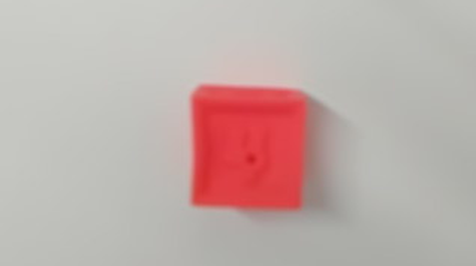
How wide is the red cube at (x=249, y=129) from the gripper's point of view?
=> 5.1 cm
